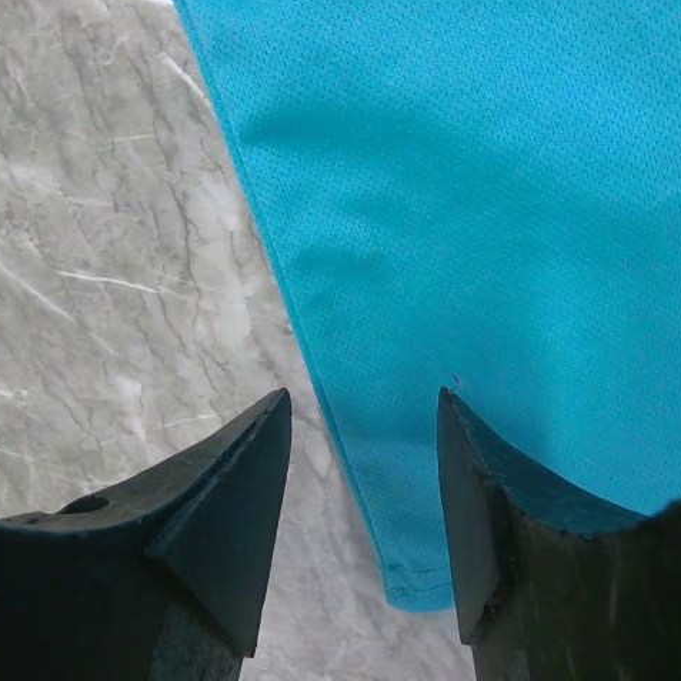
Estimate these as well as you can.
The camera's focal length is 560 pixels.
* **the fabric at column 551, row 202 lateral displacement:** right 4.7 cm
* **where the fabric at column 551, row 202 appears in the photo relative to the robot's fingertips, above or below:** above
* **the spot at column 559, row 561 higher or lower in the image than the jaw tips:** lower
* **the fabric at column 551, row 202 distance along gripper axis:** 3.3 cm
